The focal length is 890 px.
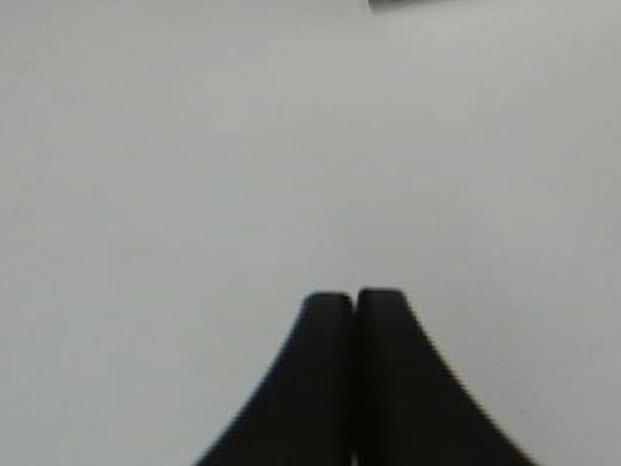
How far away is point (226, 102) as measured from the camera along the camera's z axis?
49.6 centimetres

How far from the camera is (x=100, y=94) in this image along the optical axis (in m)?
0.51

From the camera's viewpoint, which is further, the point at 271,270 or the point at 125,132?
the point at 125,132

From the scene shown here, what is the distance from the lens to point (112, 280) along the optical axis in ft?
1.44

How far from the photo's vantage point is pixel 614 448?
0.36 meters

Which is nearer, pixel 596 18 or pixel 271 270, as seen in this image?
pixel 271 270

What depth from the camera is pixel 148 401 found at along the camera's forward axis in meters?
0.40

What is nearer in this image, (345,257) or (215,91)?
(345,257)

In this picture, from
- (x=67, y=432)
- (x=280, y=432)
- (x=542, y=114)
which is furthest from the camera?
(x=542, y=114)

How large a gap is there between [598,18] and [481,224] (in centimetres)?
15.8

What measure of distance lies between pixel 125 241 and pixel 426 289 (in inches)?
5.96

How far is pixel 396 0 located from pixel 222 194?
0.547 feet

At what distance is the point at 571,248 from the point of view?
1.359 feet

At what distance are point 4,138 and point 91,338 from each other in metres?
0.15

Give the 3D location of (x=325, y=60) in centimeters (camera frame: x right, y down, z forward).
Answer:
(0.9, -9.9, 50.4)

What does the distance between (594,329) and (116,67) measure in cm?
30.6

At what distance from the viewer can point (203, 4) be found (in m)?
0.55

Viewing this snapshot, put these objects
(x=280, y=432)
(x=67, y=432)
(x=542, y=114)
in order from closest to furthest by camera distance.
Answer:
1. (x=280, y=432)
2. (x=67, y=432)
3. (x=542, y=114)

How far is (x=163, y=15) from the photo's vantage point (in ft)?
1.79

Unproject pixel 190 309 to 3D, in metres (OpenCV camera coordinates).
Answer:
(-0.055, 0.035, 0.423)

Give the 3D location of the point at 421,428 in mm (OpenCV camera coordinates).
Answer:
(10, 18, 85)

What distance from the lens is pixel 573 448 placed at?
1.194 feet

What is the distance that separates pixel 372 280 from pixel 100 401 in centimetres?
13.0
